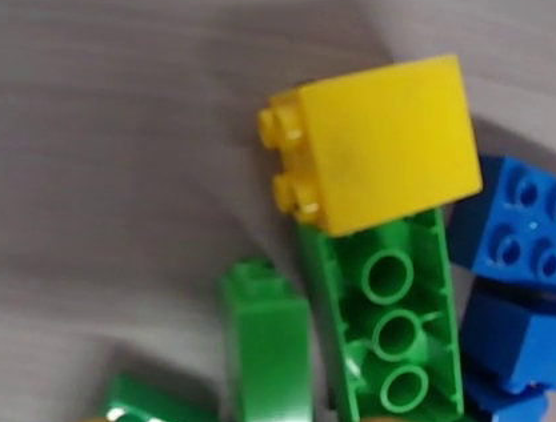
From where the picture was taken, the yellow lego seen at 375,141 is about 0.12m away.
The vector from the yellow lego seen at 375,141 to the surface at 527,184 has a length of 0.05m.
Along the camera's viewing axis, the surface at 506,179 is 0.14m out.
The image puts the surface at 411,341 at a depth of 0.13m.
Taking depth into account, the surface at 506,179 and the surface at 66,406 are 0.13m apart.
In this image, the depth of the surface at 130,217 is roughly 0.14m.
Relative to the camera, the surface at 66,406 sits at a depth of 0.14m.
